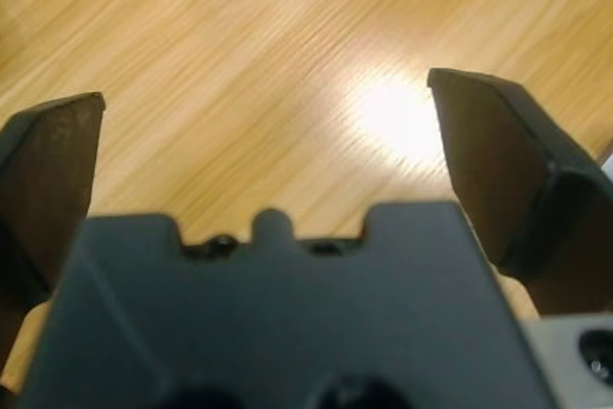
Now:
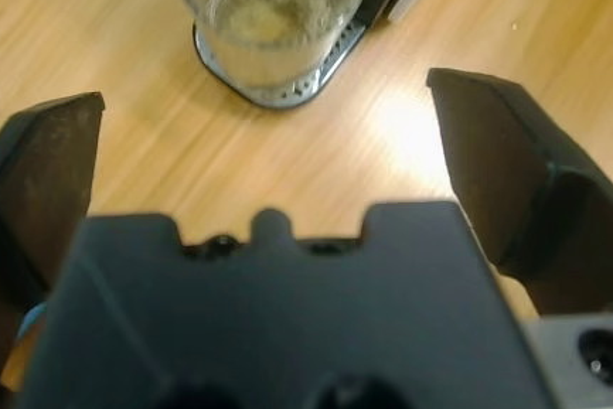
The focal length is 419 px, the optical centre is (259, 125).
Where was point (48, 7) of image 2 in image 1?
out of view
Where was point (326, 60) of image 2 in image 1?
out of view
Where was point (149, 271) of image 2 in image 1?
on the gripper
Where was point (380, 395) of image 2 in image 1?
on the gripper
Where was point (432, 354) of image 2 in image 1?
on the gripper
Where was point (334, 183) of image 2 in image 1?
[234, 18]
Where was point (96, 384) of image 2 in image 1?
on the gripper
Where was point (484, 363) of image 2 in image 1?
on the gripper
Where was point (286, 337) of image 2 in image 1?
on the gripper
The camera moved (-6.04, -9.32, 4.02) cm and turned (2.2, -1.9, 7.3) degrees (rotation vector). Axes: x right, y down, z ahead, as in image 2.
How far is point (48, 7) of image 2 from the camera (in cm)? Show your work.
Same point in image 1: out of view, so can't triangulate
Estimated depth ≈ 26.3 cm
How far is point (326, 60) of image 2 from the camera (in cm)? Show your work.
Same point in image 1: out of view, so can't triangulate
Estimated depth ≈ 23.0 cm
